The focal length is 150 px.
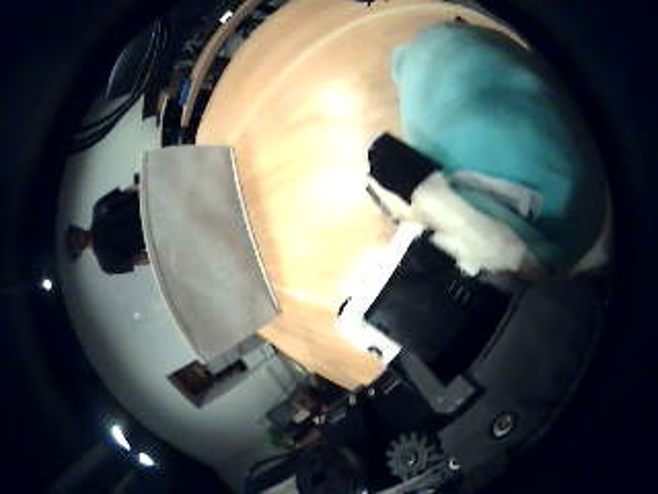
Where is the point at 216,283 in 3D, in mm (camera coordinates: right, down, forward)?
(-155, 56, 185)

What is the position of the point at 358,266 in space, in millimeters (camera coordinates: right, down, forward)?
(28, 21, 133)

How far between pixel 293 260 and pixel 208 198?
0.157 metres

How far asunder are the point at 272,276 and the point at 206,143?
0.436 metres

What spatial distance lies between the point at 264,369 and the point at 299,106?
385.2 centimetres

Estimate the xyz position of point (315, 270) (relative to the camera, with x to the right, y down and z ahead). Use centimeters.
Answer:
(-1.3, 3.0, 16.9)

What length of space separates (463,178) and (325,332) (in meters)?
0.219

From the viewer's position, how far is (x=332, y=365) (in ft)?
0.708

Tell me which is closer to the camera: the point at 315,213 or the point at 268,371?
the point at 315,213

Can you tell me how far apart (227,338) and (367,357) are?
0.196 metres

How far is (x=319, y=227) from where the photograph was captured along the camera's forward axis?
0.485 ft

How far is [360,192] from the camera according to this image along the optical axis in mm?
113

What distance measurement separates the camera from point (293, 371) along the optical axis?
9.304 ft

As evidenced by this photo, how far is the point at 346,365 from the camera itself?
7.51 inches

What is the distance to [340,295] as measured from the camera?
15.7 cm

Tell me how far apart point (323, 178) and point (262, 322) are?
0.235 meters

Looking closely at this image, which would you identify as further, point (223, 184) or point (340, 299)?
point (223, 184)

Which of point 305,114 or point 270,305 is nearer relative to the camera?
point 305,114

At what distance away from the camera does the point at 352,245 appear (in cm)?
13.1

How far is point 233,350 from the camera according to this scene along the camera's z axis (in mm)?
2009

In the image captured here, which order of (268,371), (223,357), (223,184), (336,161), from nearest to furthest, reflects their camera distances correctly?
(336,161) < (223,184) < (223,357) < (268,371)

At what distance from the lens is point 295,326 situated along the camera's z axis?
0.245 meters

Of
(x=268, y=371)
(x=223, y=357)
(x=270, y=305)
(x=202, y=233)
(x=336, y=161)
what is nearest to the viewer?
(x=336, y=161)
